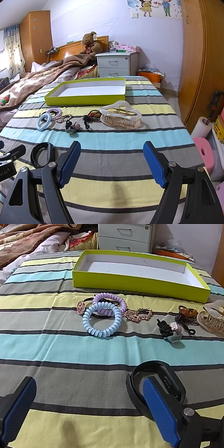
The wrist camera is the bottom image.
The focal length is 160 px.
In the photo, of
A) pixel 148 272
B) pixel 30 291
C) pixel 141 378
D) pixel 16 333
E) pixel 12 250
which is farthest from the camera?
pixel 12 250

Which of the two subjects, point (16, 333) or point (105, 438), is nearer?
point (105, 438)

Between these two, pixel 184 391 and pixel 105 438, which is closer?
pixel 105 438

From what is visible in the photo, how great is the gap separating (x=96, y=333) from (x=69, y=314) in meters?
0.060

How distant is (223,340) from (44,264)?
0.444 metres

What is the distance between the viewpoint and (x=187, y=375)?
0.177 metres

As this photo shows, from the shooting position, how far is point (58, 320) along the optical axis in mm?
223

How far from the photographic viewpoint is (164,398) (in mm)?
91

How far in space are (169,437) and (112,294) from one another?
229 millimetres

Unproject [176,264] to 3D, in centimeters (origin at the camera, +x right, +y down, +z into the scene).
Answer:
(18.3, -19.1, 38.3)

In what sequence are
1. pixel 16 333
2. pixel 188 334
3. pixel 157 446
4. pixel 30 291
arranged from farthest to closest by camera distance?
1. pixel 30 291
2. pixel 188 334
3. pixel 16 333
4. pixel 157 446

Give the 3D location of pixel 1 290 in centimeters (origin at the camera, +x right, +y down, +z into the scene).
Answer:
(-23.7, -10.2, 27.9)

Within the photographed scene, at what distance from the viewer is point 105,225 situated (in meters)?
0.949

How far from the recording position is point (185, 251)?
4.149 ft

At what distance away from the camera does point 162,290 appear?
284 millimetres

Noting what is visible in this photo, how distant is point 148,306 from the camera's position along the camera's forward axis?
26.7cm

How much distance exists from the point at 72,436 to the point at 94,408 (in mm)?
35

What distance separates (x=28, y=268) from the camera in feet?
1.180

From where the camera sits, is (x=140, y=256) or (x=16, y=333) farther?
(x=140, y=256)

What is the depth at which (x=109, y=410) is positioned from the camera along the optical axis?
0.465ft

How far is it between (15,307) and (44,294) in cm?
5.9

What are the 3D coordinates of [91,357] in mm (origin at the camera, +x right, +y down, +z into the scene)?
(-23, 25, 184)

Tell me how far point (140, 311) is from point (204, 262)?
1.499 meters
